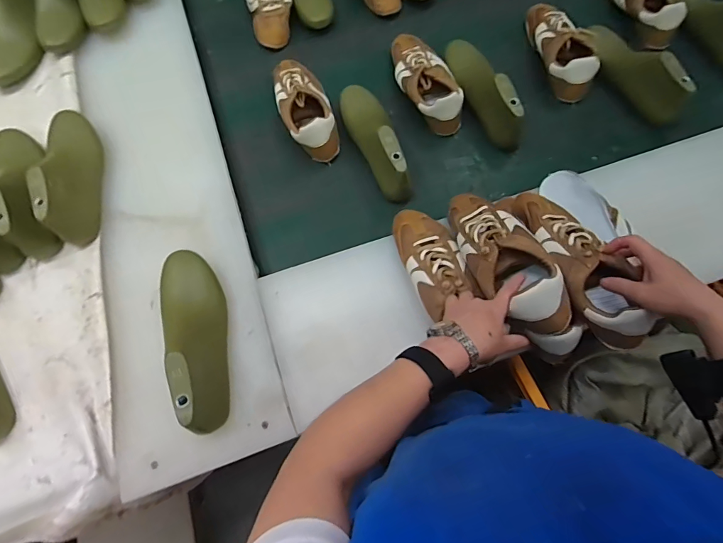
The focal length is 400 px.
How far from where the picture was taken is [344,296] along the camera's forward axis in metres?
0.627

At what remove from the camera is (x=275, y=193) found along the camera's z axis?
2.431 feet

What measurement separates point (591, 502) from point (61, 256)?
0.785 m

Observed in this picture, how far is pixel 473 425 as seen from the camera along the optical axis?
0.355 meters

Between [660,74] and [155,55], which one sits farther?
[155,55]

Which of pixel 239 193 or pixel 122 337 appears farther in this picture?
pixel 239 193

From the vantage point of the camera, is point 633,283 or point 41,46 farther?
point 41,46

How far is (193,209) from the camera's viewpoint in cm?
70.5

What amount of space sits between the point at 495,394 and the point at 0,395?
2.683ft

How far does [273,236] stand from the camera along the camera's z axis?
0.715 metres

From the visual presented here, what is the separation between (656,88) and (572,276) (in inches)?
20.75

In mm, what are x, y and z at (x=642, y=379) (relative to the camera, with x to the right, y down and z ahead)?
(451, 174, 643)

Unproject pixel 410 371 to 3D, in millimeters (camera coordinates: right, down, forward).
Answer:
(47, 95, 383)

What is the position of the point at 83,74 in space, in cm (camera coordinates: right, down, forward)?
(-55.8, -39.6, 80.3)

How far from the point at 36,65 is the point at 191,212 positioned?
0.513 meters

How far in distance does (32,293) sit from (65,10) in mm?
613

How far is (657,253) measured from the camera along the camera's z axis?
1.513ft

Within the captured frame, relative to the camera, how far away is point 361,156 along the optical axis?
2.483 ft

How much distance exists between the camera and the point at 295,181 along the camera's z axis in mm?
749

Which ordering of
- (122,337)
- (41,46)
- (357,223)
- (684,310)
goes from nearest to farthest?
(684,310) → (122,337) → (357,223) → (41,46)

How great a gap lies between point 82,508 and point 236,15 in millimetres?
1004

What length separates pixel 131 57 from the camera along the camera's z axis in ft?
2.709

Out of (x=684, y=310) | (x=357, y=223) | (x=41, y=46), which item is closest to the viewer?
(x=684, y=310)
